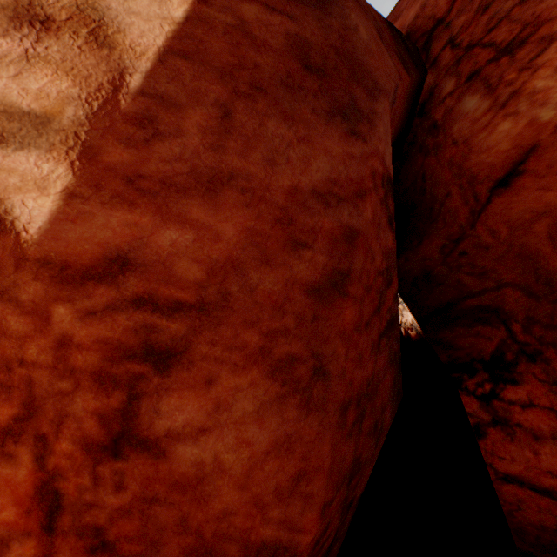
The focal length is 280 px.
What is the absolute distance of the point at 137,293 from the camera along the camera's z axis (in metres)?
1.59

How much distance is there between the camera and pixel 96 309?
1.52 meters

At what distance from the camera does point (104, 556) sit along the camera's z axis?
1587 millimetres

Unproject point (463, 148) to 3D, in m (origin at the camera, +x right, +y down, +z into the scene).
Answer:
(2.71, -1.91, 4.08)

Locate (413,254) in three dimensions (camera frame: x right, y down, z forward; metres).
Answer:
(2.39, -0.42, 4.92)

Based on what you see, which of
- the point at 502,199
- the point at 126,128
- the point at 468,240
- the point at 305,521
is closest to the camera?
the point at 126,128

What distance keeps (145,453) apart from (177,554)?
69 cm

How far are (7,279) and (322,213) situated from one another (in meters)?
1.90

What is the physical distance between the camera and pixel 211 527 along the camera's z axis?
171 centimetres

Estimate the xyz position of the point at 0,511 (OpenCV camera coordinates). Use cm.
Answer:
(-150, 126, 150)

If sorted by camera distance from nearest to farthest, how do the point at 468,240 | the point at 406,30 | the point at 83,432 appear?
the point at 83,432 < the point at 468,240 < the point at 406,30

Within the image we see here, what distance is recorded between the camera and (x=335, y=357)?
200 centimetres

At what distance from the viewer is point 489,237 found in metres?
3.89

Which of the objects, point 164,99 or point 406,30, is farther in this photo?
point 406,30

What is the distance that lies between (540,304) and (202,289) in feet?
13.6

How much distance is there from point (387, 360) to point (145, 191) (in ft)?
8.84

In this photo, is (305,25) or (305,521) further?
(305,25)

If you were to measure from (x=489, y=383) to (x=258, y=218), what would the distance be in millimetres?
4207

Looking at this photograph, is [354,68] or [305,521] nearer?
[305,521]

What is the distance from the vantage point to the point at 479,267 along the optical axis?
4.00 meters

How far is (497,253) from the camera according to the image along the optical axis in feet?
12.5

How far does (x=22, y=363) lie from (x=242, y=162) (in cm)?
172

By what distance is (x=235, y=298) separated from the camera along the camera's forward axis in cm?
177
